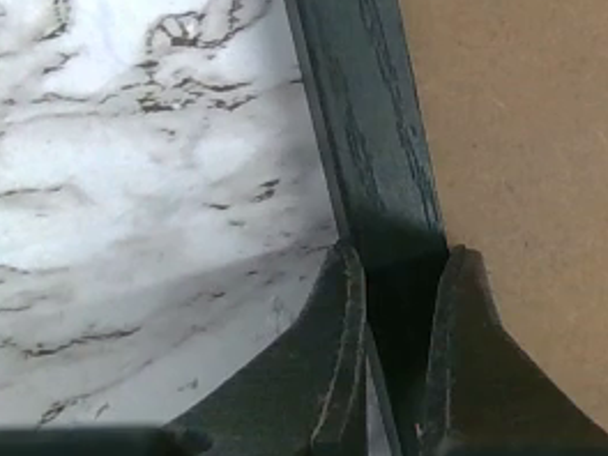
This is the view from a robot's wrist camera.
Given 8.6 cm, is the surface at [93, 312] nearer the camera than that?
Nope

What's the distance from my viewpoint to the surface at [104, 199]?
~15.0 cm

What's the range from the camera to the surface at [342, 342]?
~10.5 cm

